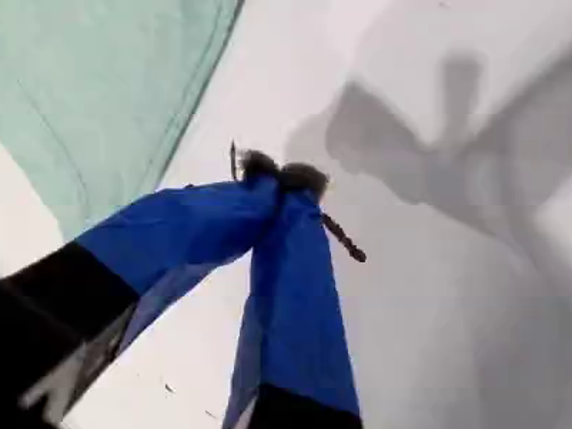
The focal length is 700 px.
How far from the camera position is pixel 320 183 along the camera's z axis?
192 mm

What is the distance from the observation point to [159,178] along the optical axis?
0.769ft

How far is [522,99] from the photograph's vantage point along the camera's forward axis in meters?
0.153

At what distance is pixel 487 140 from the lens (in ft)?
0.529

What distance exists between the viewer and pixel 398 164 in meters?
0.177

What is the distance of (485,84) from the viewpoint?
6.21 inches
